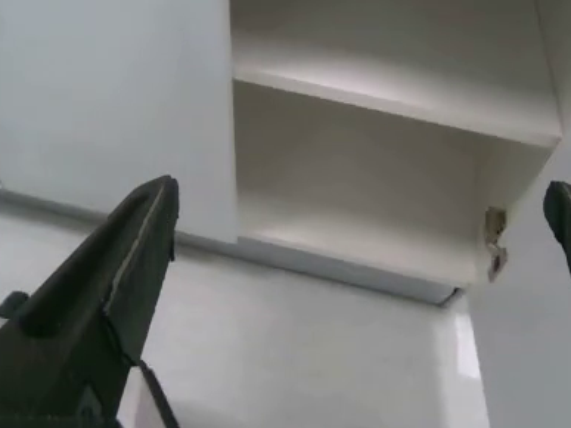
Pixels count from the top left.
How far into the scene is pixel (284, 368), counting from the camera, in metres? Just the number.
0.746
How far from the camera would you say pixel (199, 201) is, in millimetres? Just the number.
711
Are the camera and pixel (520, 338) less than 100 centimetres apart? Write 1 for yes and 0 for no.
1
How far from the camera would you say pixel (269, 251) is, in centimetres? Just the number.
83.9
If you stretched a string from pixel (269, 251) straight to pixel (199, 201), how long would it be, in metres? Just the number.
0.179
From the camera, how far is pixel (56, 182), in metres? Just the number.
0.775
